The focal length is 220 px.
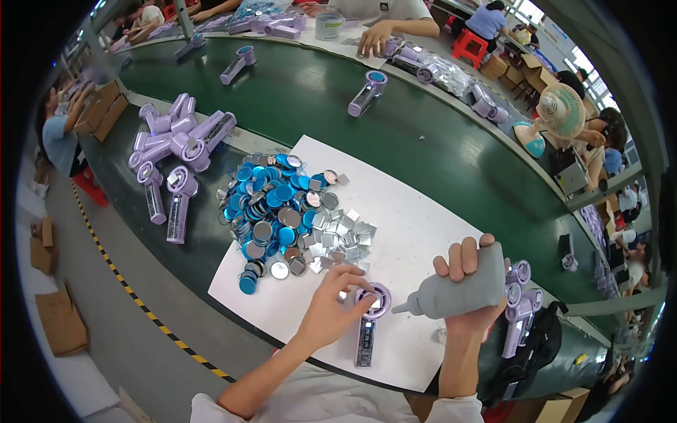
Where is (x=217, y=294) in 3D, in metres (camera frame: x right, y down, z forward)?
(-0.236, 0.134, 0.329)

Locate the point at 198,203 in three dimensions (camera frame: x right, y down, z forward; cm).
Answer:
(-30.7, -3.6, 37.0)

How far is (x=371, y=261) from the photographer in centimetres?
38.6

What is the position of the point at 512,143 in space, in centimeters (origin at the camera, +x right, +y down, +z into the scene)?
(56.0, -26.1, 53.6)

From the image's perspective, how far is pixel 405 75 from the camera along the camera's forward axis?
54.7 centimetres

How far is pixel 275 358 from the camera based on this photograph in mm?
246

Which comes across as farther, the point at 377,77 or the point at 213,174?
the point at 377,77

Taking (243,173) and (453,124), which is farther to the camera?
(453,124)

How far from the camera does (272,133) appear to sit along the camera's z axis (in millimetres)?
857

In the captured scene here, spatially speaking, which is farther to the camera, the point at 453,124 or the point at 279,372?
the point at 453,124

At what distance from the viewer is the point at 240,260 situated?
0.349m

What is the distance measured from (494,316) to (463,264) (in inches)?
3.29

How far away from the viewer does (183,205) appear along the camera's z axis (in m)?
0.333

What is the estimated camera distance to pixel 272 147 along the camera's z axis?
41.6cm

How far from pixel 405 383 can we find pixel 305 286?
0.924 feet

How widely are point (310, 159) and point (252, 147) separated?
0.132 m

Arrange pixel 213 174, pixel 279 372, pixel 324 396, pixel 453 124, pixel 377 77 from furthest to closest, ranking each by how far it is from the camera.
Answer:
pixel 453 124, pixel 377 77, pixel 213 174, pixel 324 396, pixel 279 372

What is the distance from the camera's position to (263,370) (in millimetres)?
235

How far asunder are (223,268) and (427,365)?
436mm

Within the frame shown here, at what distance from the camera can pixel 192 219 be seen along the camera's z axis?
36.1 cm

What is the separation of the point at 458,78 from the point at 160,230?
0.967 meters

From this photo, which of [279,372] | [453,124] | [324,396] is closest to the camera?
[279,372]

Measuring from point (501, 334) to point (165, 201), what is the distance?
850 millimetres
